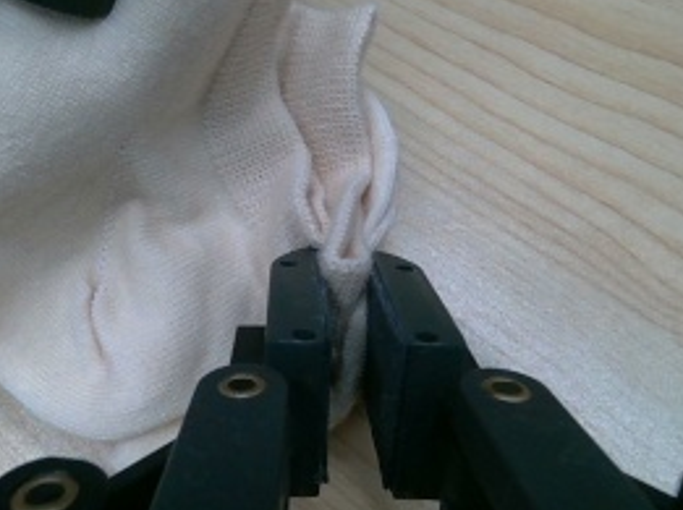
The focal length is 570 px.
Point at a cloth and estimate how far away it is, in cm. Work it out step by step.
Position in the image: (74, 187)
Opposite edges: (73, 19), (73, 430)
Span in the image = 430 - 19 = 411 px
Real span ≈ 6.4 cm
Depth = focal length · real span / span in the image = 570 · 6.4 / 411 = 8.9 cm
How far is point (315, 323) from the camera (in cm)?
7.6
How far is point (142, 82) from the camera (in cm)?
7.7
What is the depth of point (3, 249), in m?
0.089
